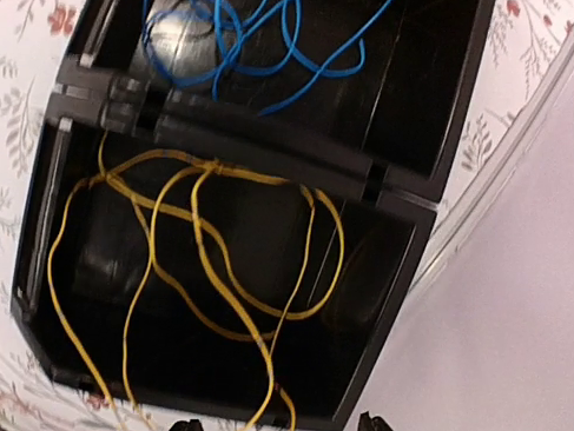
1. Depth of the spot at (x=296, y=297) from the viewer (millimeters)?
From where the picture was taken, the spot at (x=296, y=297) is about 239 mm away.
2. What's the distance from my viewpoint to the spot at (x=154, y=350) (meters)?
From where the picture was taken, the spot at (x=154, y=350) is about 0.183 m away.
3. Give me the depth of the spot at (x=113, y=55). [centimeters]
The estimated depth of the spot at (x=113, y=55) from the camera is 16.9 cm.
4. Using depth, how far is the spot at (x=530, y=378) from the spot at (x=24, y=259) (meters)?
Going straight from the spot at (x=530, y=378) to the spot at (x=24, y=259) covers 0.287 m.
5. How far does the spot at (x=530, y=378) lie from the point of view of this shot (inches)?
Along the camera's viewing axis, the spot at (x=530, y=378) is 7.7 in out.
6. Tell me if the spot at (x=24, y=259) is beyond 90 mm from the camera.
yes
